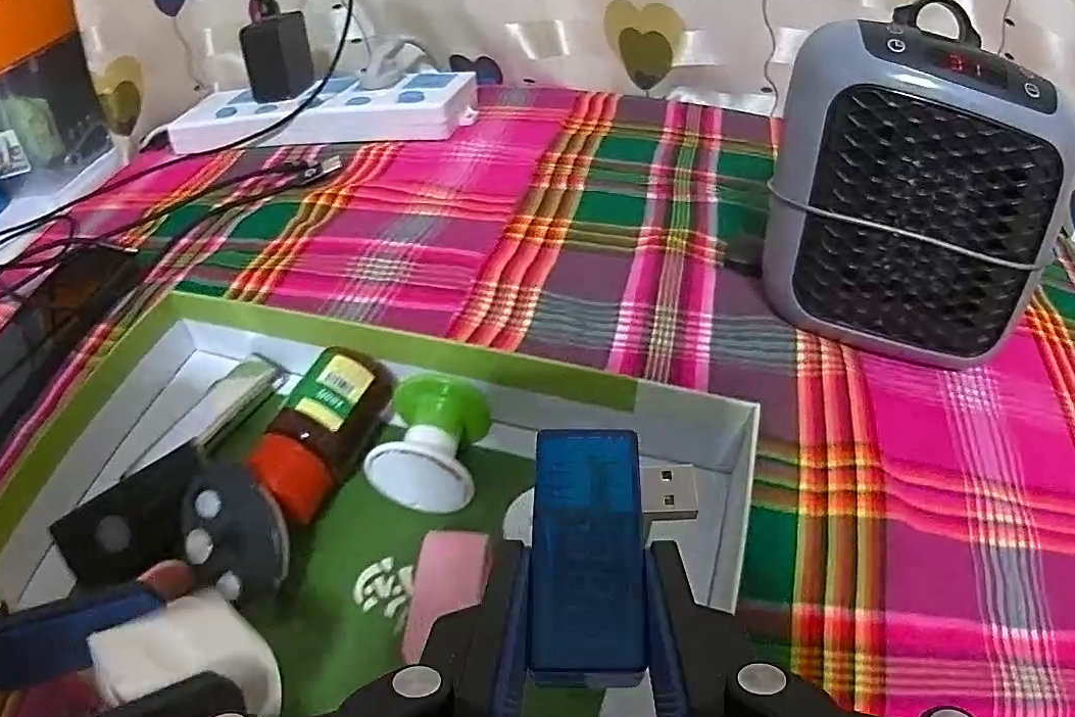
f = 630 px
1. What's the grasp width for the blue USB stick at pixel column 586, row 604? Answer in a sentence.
The breadth of the blue USB stick at pixel column 586, row 604 is about 0.8 inches.
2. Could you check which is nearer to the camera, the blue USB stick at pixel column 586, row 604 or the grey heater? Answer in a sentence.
Of the blue USB stick at pixel column 586, row 604 and the grey heater, nearest the camera position is the blue USB stick.
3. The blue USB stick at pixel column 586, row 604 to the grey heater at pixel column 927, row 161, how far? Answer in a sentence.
From the blue USB stick at pixel column 586, row 604 to the grey heater at pixel column 927, row 161 it is 7.2 inches.
